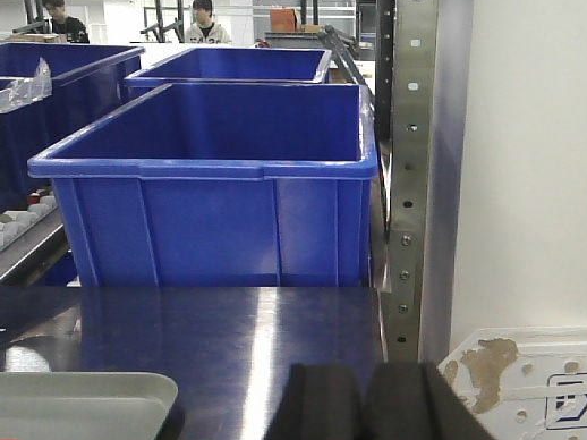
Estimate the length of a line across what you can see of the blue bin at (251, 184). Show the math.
True size ~ 32.0 cm
Endpoints: (53, 184), (369, 184)
Size in pixels = 369 - 53 = 316 px
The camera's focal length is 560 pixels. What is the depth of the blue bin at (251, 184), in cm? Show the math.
Depth = focal length * true size / size in pixels = 560 * 32.0 / 316 = 56.7 cm
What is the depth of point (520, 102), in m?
0.768
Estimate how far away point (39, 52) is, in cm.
132.2
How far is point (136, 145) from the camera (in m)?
0.791
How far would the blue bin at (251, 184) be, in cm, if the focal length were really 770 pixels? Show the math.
Depth = focal length * true size / size in pixels = 770 * 32.0 / 316 = 78.0 cm
